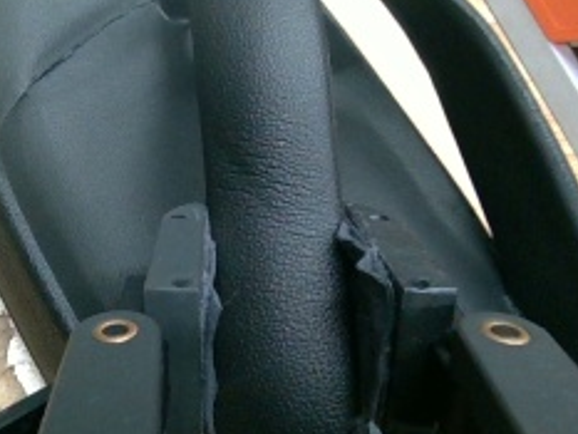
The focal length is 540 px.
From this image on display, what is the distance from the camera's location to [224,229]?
0.096 metres

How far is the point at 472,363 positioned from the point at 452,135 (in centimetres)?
13.1

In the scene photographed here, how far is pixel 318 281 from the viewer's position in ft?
0.306

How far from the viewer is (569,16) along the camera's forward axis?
0.205m

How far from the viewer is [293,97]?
102 mm

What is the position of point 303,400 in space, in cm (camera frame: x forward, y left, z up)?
(8.6, -0.2, -3.0)

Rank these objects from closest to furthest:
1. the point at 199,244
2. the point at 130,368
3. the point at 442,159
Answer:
the point at 130,368 < the point at 199,244 < the point at 442,159

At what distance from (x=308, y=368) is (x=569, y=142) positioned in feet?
0.538

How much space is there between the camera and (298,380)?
0.087 meters

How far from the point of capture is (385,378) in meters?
0.084

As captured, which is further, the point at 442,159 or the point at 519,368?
the point at 442,159

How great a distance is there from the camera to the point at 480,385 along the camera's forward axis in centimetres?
6.9

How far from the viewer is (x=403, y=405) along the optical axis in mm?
84

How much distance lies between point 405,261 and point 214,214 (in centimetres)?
3.4

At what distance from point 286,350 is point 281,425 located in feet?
0.039

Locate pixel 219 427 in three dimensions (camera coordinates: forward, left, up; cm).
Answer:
(8.5, 1.1, -3.4)

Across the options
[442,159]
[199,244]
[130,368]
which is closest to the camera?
[130,368]

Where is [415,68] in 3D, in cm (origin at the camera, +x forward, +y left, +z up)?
(19.8, -4.3, 5.2)

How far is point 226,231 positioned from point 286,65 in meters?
0.034

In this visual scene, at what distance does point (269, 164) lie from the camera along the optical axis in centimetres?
9.8

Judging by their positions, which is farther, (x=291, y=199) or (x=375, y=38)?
(x=375, y=38)

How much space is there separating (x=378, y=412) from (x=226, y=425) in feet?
0.079

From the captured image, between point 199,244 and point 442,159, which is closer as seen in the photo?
point 199,244
